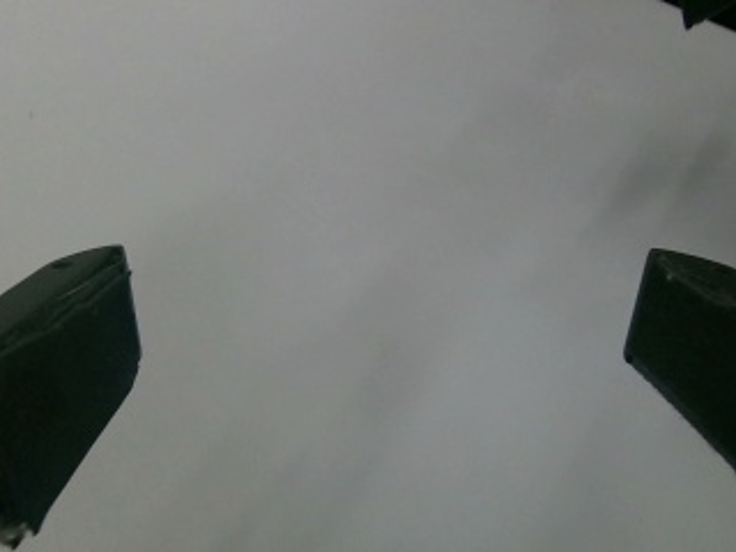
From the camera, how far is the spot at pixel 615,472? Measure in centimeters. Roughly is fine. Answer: 18 centimeters.
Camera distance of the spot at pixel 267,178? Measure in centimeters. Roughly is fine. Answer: 24 centimeters.
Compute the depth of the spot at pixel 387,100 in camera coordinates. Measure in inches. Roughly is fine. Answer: 11 inches.
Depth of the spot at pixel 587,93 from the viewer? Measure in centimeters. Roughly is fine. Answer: 30 centimeters.
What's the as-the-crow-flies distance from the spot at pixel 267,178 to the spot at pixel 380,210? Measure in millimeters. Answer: 58 millimeters.
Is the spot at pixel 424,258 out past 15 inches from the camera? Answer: No.
